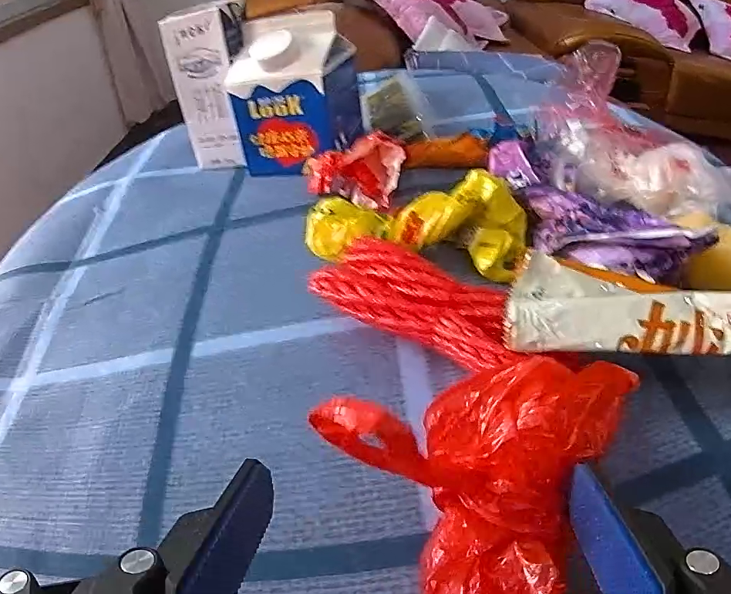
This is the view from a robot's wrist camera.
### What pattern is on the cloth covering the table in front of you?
Plaid, with crossing light and dark stripes

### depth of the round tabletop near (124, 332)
9.1 inches.

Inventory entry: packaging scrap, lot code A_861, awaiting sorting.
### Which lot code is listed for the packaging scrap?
The packaging scrap is listed under lot code A_861.

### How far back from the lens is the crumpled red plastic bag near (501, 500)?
4.1 inches.

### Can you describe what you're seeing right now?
My gripper is over a table with a blue checked cloth, facing a knotted red plastic bag, with a bundle of red cord, crumpled colorful wrappers and two cartons beyond it, and a brown sofa in the background.

